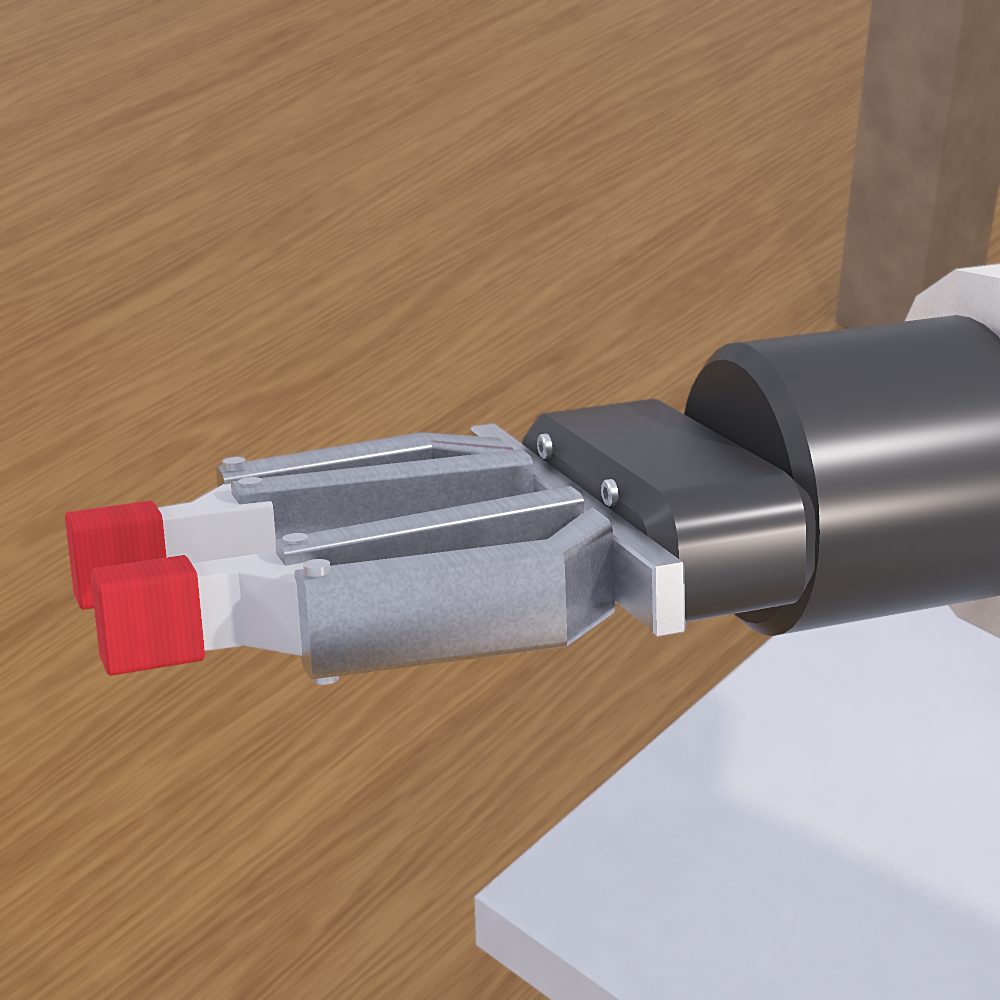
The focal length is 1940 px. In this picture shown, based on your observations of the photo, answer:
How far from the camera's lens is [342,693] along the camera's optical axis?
163.0 cm

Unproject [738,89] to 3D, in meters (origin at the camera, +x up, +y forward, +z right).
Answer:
(0.518, 2.453, 0.301)

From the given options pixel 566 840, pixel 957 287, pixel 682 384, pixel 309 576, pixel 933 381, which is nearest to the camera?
pixel 309 576

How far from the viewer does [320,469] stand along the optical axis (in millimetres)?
388

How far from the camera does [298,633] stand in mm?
329

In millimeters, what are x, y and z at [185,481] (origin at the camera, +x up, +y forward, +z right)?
(18, 1854, -300)

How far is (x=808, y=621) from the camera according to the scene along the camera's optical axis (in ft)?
1.23

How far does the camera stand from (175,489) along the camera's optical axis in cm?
184.4

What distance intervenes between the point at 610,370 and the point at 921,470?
162.6cm

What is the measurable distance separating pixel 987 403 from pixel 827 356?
0.104 ft

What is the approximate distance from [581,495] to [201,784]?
124.5 centimetres

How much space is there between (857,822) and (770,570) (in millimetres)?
353

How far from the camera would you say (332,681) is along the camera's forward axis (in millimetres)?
328

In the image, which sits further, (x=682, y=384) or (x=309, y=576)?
(x=682, y=384)

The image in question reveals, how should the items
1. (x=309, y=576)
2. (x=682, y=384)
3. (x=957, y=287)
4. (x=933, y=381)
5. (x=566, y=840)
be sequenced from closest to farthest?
1. (x=309, y=576)
2. (x=933, y=381)
3. (x=957, y=287)
4. (x=566, y=840)
5. (x=682, y=384)

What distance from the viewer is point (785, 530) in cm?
34.7

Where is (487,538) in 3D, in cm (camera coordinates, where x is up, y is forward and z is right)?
(-0.7, 34.8, -0.2)

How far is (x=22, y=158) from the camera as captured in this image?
234.1cm

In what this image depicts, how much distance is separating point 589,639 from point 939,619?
92.7cm

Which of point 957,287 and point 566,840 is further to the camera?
point 566,840

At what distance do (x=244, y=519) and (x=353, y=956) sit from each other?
110.5 centimetres

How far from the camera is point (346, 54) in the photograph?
2543 mm
